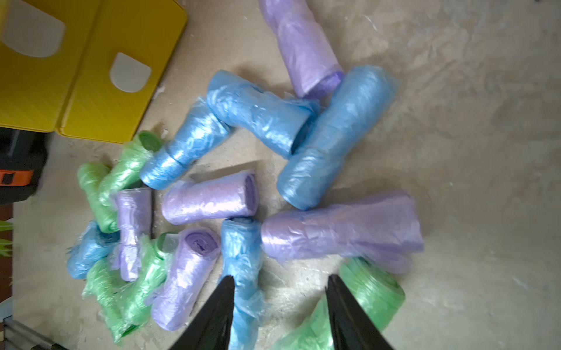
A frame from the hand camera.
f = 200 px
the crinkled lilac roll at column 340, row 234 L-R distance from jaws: Right 4 cm.
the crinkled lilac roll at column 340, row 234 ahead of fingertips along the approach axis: 4 cm.
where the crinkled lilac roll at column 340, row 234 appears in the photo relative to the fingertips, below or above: Above.
